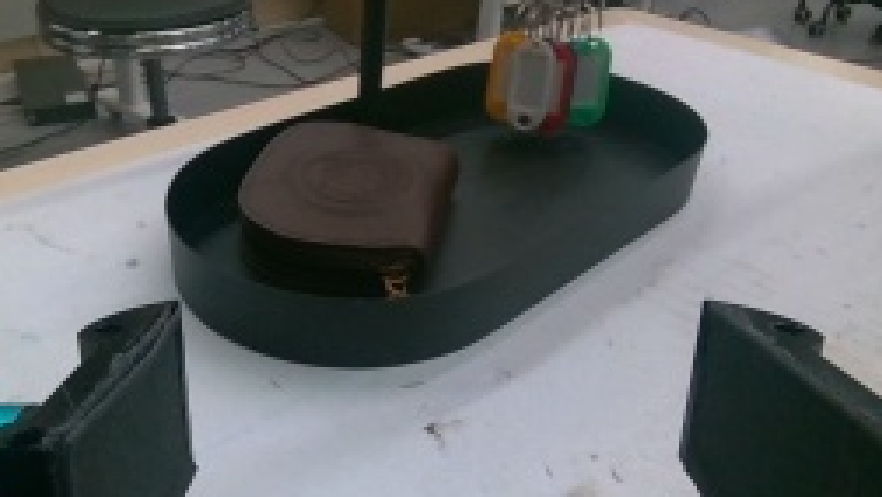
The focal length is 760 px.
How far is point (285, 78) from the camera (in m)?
2.316
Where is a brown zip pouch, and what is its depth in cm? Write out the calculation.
Pixel: (348, 183)
Endpoints: (239, 189), (438, 229)
Size in pixels = √((438 - 239)² + (229 - 189)²) = 203 px
True size ≈ 8.4 cm
Depth = focal length × true size / size in pixels = 760 × 8.4 / 203 = 31.4 cm
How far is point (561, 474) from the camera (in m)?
0.236
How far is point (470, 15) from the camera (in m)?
2.660
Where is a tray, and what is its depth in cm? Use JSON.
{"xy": [568, 194], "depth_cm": 38.4}
